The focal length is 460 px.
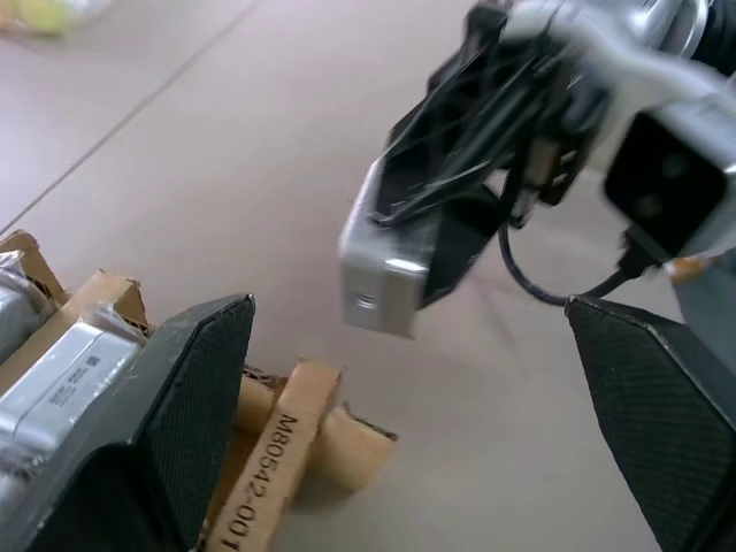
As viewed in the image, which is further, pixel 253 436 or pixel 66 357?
pixel 253 436

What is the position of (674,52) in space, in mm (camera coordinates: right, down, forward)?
(118, -87, 173)

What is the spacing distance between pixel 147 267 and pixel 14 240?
58 millimetres

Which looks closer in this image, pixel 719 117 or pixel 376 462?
pixel 719 117

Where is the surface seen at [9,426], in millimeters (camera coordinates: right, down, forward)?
(-100, 41, 124)

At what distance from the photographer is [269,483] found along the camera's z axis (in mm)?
142

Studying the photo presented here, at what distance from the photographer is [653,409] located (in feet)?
0.233

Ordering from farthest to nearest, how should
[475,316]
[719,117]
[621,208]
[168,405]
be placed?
[475,316]
[621,208]
[719,117]
[168,405]

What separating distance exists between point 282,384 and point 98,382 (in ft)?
0.204

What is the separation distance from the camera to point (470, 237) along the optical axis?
0.144 meters

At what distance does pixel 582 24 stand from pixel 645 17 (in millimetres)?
48

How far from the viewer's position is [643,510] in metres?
0.072

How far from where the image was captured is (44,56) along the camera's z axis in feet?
0.992

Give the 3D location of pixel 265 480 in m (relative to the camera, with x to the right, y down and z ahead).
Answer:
(-0.033, 0.064, 0.142)

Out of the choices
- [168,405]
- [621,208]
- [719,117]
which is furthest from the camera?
[621,208]

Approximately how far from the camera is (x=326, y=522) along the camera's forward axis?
0.165 metres

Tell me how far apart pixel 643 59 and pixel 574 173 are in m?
0.038

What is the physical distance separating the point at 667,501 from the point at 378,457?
0.331 feet

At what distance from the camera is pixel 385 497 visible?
17.5 cm

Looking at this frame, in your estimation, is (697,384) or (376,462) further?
(376,462)

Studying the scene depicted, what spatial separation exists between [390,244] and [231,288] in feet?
0.435

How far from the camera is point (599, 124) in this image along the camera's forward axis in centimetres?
14.0

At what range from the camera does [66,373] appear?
0.136 metres
